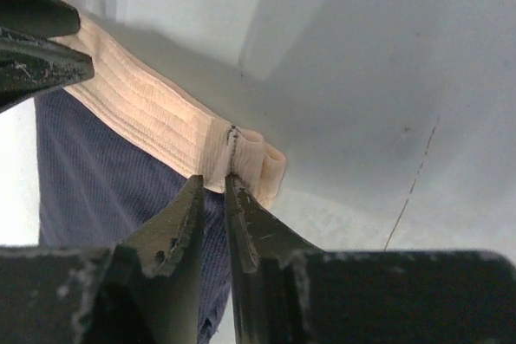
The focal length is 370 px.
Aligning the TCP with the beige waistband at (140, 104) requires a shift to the left.
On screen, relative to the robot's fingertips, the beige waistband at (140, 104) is higher.
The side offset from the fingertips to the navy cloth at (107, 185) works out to 58 mm left.
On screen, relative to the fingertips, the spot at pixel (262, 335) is lower.
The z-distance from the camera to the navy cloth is 199 mm.
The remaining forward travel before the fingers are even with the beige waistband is 32 mm.
